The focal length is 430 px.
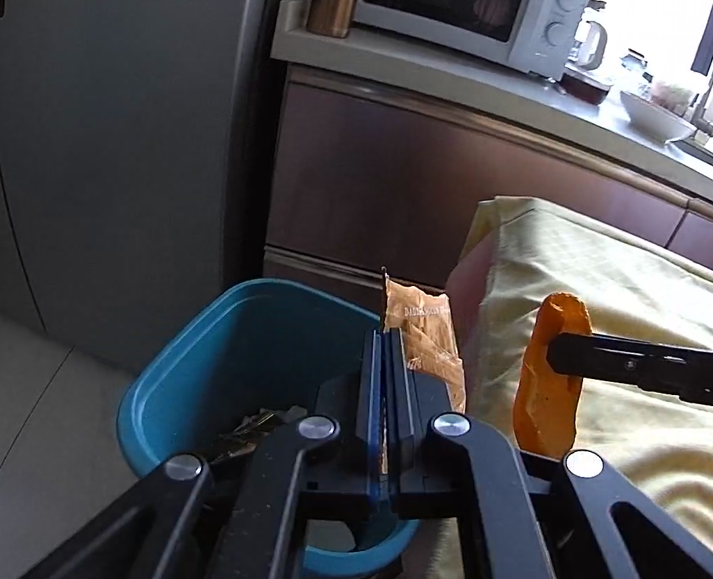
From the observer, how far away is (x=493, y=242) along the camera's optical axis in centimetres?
46.3

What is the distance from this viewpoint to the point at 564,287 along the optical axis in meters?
0.31

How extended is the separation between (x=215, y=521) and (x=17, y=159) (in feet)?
2.70

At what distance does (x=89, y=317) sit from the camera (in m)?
0.80

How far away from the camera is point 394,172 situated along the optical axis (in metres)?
0.62

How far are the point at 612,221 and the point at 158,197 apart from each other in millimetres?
734

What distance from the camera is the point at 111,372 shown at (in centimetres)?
91.7

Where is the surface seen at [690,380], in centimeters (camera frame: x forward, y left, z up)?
(11.3, -11.4, -3.6)

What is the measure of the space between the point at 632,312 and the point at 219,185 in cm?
52.5

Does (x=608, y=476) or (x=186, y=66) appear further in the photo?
(x=186, y=66)

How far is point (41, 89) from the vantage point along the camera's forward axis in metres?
0.49

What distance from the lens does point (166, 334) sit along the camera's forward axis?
0.79 metres

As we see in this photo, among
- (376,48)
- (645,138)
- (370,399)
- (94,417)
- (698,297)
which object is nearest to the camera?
(370,399)

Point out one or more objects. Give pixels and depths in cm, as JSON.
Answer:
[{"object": "round teal plastic bin", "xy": [235, 354], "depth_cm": 34.6}, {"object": "grey refrigerator", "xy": [110, 62], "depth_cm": 45.8}]

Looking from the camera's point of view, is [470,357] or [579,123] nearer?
[470,357]

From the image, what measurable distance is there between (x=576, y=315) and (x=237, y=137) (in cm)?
50.7

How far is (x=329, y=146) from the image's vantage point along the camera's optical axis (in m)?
0.61

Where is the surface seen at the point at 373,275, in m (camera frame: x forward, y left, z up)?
(0.749, -0.030, 0.024)
